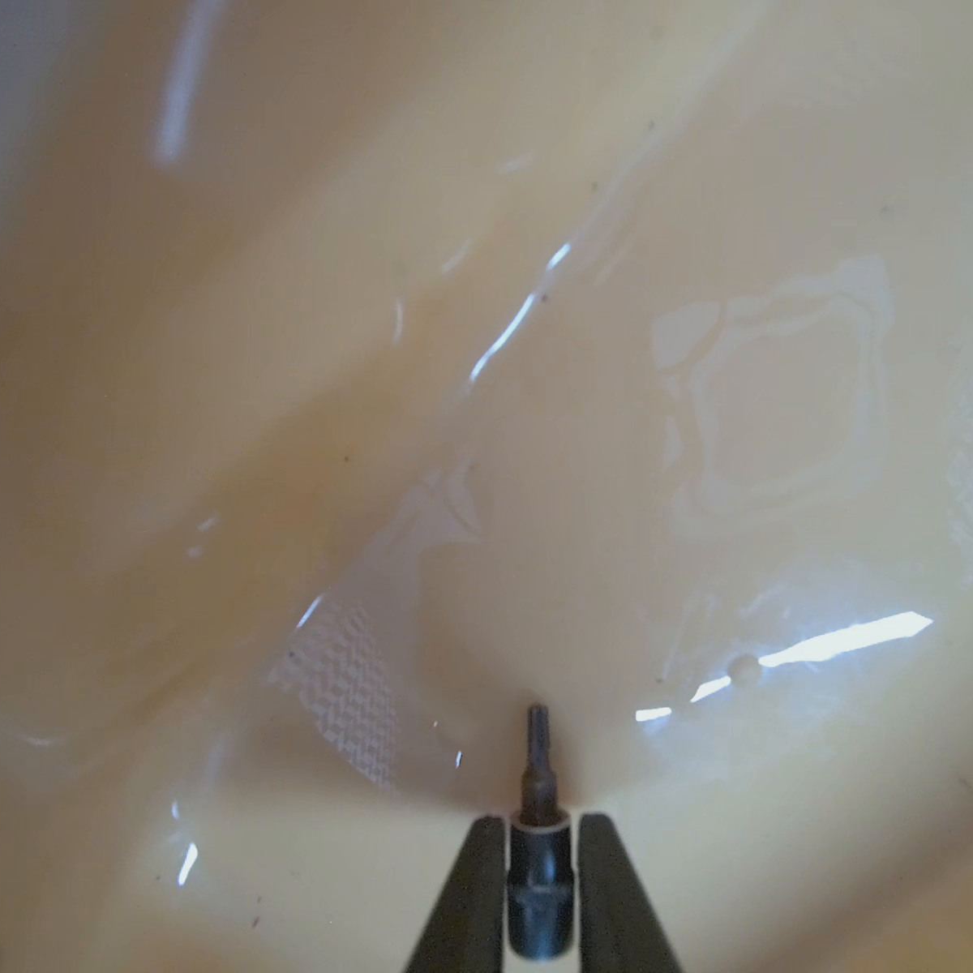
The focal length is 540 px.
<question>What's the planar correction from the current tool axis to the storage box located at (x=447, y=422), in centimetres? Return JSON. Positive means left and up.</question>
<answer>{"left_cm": 0.7, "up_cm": 6.1}</answer>
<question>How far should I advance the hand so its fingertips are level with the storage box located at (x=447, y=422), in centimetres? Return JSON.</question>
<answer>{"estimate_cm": 1.6}</answer>
